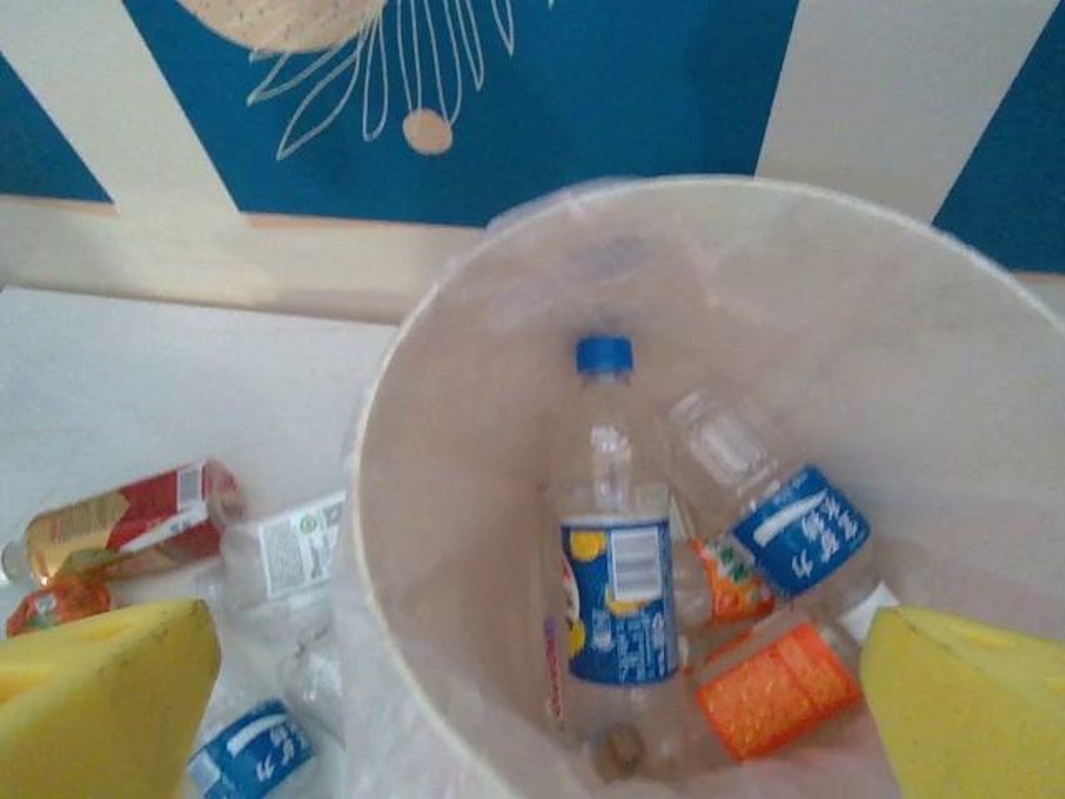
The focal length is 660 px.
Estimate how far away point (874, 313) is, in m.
0.296
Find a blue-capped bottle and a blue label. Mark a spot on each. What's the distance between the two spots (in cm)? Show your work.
Blue-capped bottle: pixel (608, 453), depth ≈ 33.7 cm
Blue label: pixel (804, 531), depth ≈ 32.5 cm
Gap in the image plane ≈ 10.4 cm
Depth gap = 33.7 - 32.5 = 1.2 cm
Distance = √(gap in the image plane² + depth gap²) = √(10.4² + 1.2²) = 10.5 cm
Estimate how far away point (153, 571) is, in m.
0.510
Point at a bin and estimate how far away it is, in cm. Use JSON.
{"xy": [911, 367], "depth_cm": 29.3}
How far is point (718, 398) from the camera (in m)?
0.355
